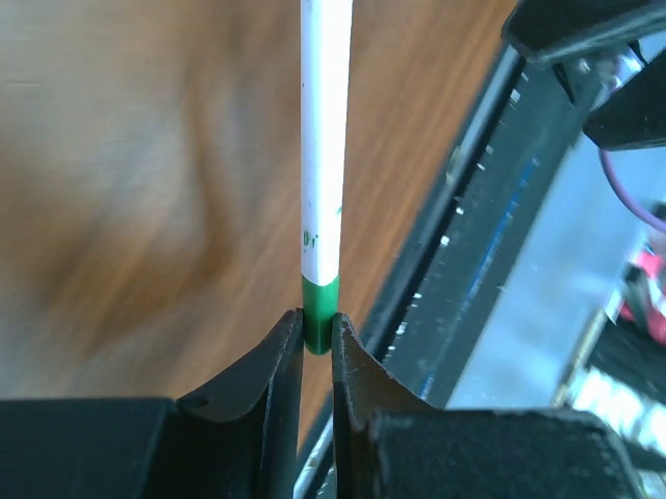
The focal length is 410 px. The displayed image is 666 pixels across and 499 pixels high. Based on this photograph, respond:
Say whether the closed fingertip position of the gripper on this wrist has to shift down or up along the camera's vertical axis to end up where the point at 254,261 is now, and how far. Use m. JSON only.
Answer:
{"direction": "up", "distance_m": 0.021}

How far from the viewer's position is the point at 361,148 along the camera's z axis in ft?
0.66

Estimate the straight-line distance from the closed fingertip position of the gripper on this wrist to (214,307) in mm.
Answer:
51

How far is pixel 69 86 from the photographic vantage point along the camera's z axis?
11.7 cm

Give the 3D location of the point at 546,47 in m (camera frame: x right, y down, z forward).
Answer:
(0.041, -0.041, 0.080)

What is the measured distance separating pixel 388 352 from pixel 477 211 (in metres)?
0.12

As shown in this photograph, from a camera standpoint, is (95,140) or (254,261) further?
(254,261)

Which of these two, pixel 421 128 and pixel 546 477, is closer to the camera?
pixel 546 477

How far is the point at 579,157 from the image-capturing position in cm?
38.5

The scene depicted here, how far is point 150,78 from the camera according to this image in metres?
0.13

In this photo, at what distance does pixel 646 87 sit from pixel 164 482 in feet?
0.52

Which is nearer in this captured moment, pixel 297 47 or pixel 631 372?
pixel 297 47

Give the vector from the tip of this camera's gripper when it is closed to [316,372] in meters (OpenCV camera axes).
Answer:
(-0.005, 0.043, 0.081)

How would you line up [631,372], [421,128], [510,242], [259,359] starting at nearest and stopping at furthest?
[259,359] → [421,128] → [510,242] → [631,372]

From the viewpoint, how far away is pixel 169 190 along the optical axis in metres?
0.14

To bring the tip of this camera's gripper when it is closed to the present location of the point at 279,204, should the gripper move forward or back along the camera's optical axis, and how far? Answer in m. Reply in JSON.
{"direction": "forward", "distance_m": 0.030}

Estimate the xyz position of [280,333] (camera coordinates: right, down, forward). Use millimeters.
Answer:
(-17, 23, 116)

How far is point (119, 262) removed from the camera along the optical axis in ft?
0.46

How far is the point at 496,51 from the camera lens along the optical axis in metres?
0.26

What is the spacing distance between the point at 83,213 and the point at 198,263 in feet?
0.15

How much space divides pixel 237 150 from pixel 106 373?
0.10 m

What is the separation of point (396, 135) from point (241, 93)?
0.09 m

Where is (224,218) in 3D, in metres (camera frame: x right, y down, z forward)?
(-0.046, -0.014, 0.163)

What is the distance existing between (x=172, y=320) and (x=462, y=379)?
0.27 metres

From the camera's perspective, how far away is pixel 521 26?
0.08 m

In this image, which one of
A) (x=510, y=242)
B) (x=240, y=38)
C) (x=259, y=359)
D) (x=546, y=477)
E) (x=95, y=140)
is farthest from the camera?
(x=510, y=242)

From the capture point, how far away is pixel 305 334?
0.468ft
